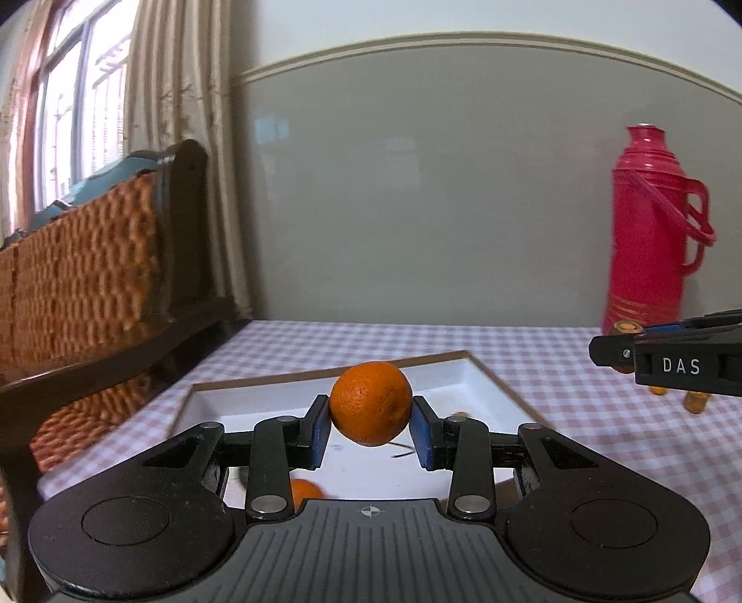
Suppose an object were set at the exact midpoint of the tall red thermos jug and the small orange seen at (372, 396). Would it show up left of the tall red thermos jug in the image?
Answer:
yes
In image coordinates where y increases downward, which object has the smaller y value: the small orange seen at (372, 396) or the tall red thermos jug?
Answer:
the tall red thermos jug
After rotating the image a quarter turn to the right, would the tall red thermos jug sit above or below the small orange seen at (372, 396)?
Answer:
below
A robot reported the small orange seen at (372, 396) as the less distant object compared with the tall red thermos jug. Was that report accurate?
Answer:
yes
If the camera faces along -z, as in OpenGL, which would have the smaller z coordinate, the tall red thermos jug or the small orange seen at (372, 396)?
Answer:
the tall red thermos jug
